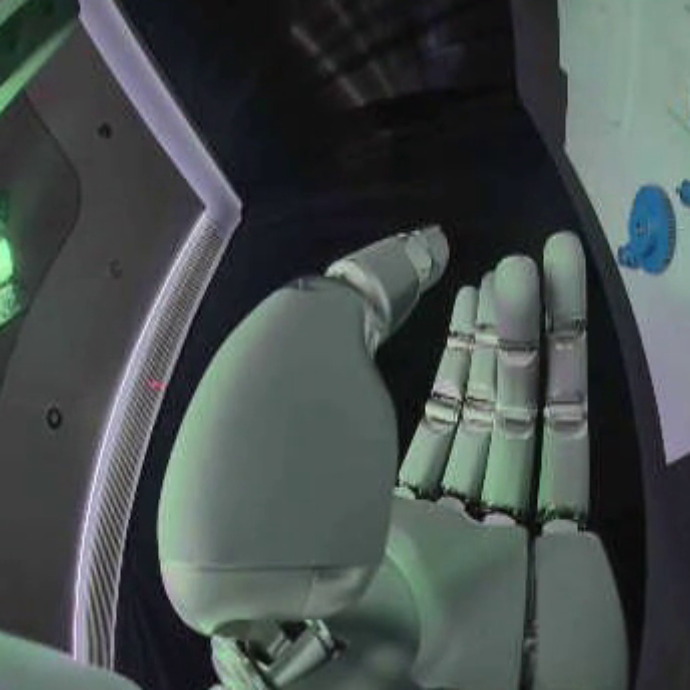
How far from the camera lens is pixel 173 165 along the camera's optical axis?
1366 millimetres

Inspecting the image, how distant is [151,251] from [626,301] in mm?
1790

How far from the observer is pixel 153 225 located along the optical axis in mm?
1281

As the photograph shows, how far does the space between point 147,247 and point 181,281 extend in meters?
0.251

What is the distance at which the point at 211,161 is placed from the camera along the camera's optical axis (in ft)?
5.184

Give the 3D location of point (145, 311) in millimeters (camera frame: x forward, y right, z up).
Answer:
(1239, -1061, 132)

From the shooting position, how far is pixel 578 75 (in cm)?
17.7

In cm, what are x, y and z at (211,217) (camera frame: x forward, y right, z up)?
(155.1, -85.4, 63.0)

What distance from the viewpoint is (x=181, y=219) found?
1408 millimetres

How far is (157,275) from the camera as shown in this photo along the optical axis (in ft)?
4.248

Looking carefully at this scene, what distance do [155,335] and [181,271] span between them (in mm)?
322

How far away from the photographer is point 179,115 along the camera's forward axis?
138.7 centimetres

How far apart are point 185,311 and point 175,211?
0.486 meters

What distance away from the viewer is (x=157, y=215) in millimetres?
1298

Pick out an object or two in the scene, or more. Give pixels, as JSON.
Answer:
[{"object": "gear", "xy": [650, 227]}]
